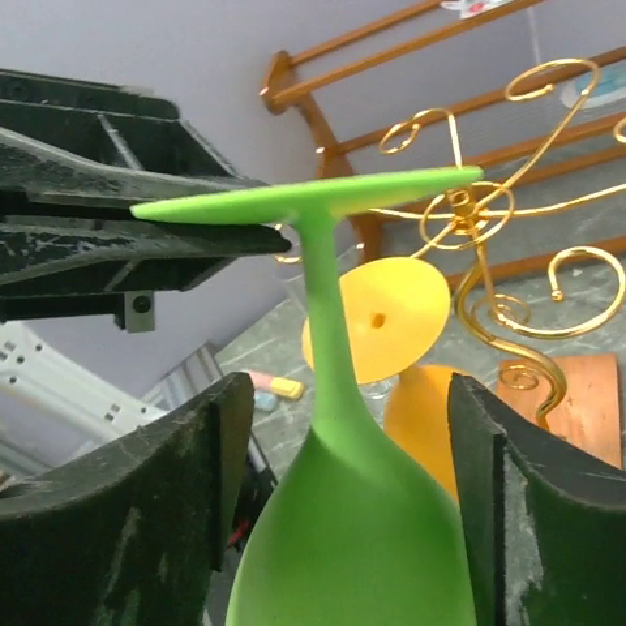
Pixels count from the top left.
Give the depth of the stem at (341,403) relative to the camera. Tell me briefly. Looks like 12.7 centimeters.
